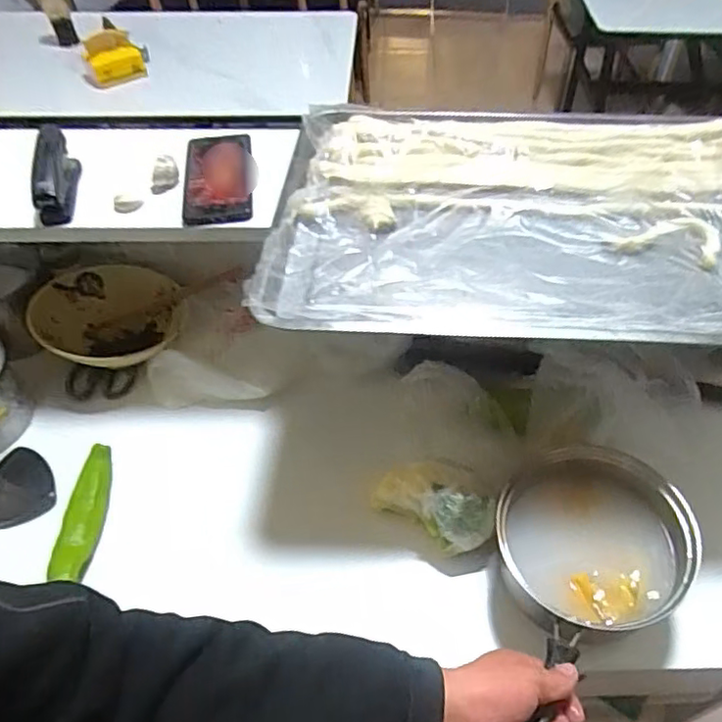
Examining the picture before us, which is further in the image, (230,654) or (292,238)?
(292,238)

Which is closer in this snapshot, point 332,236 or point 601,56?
point 332,236

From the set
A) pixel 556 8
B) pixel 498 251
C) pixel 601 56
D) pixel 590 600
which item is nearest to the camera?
pixel 590 600

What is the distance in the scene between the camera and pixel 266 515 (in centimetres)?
73.0

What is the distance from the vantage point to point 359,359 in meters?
0.817

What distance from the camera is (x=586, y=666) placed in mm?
573

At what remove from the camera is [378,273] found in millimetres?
605

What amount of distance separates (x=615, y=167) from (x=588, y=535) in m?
0.410

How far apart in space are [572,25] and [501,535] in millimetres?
2314

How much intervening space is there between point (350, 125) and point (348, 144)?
2.5 centimetres

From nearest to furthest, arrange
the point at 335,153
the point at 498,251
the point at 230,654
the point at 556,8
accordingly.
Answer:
1. the point at 230,654
2. the point at 498,251
3. the point at 335,153
4. the point at 556,8

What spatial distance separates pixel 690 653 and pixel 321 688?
41.4 cm

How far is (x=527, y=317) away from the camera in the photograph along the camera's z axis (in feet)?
1.794

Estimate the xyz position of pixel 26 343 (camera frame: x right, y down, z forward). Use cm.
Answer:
(-43.5, -1.8, 85.7)

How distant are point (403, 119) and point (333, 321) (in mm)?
330

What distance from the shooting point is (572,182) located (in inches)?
26.09

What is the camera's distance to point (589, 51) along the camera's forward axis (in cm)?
192.9

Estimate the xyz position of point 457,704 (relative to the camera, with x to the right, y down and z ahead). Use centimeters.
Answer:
(7.0, 24.2, 40.1)

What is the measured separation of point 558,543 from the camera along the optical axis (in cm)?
60.3

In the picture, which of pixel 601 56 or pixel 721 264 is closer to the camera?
pixel 721 264

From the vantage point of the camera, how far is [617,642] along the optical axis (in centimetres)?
57.0

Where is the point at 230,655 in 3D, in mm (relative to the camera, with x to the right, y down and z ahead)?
(-80, 187, 378)

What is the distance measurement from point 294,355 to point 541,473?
0.378m
